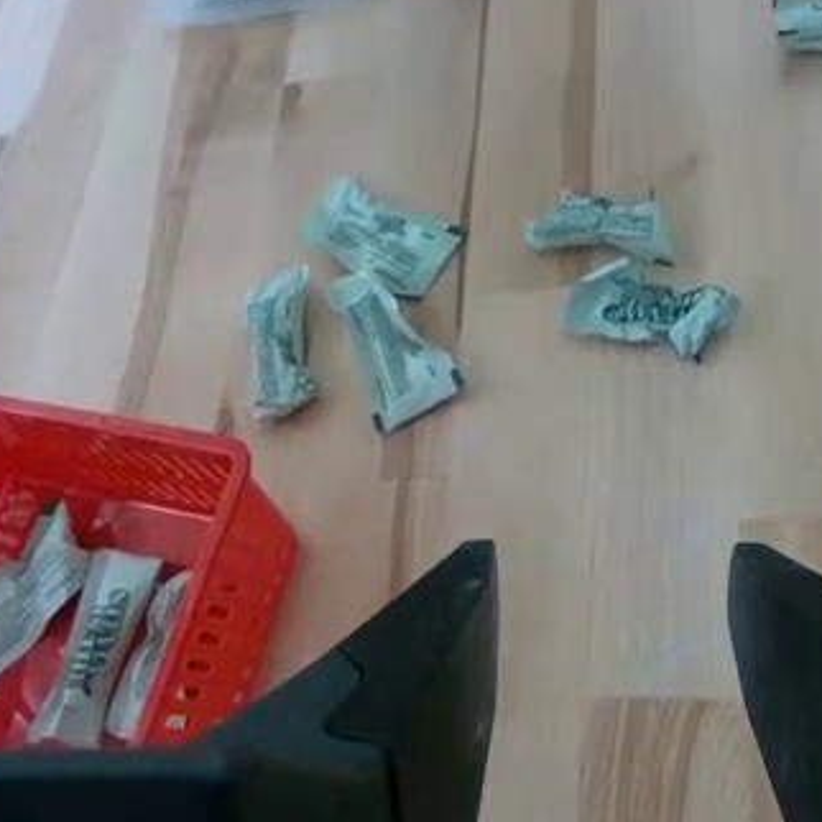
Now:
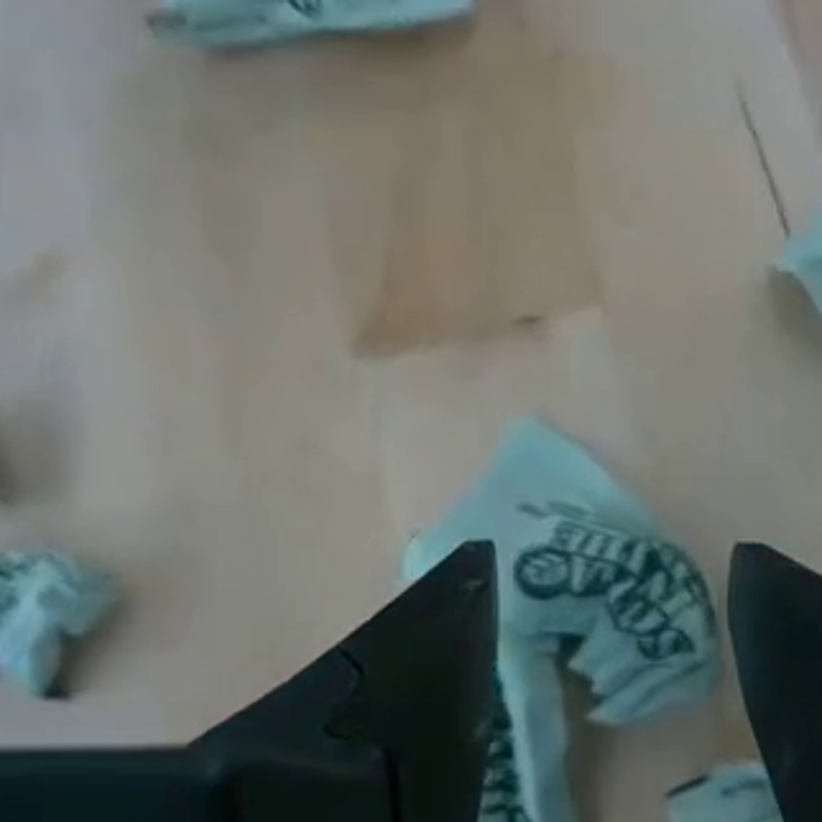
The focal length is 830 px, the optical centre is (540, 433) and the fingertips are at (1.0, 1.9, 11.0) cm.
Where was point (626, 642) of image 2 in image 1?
out of view
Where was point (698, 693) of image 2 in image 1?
out of view
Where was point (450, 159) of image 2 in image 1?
out of view
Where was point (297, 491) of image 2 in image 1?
out of view
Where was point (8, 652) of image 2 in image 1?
[683, 330]
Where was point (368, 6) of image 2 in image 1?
out of view
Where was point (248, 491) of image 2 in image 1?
[807, 278]
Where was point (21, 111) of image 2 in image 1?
[683, 78]
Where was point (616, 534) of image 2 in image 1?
out of view
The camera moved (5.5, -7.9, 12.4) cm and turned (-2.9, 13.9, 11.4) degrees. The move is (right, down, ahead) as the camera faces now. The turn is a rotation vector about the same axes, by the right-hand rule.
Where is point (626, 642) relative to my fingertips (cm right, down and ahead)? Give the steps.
Match in image 1: out of view, so can't triangulate
Depth ≈ 11.3 cm
Right of the camera = (x - centre x) * depth / focal length = (626 - 540) * 11.3 / 830 = 1.2 cm
Down from the camera = (y - centre y) * depth / focal length = (642 - 433) * 11.3 / 830 = 2.8 cm
From the fingertips = (right, down, depth) - fingertips = (1.2, 2.8, 11.3) - (1.0, 1.9, 11.0) = (0.2, 0.9, 0.3) cm
Would closing now pinch that exact spot? maybe
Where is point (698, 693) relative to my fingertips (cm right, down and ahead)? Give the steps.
Match in image 1: out of view, so can't triangulate
Depth ≈ 11.1 cm
Right of the camera = (x - centre x) * depth / focal length = (698 - 540) * 11.1 / 830 = 2.1 cm
Down from the camera = (y - centre y) * depth / focal length = (693 - 433) * 11.1 / 830 = 3.5 cm
From the fingertips = (right, down, depth) - fingertips = (2.1, 3.5, 11.1) - (1.0, 1.9, 11.0) = (1.1, 1.6, 0.1) cm
Would closing now pinch that exact spot? maybe
